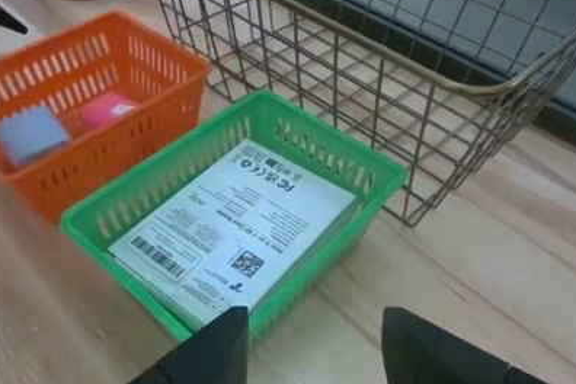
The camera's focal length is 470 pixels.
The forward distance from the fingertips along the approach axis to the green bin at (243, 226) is 15.1 centimetres.
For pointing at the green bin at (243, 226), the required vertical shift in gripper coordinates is down.
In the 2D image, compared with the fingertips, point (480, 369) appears lower.
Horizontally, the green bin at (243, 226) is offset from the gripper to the left.
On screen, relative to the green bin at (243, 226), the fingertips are lower.
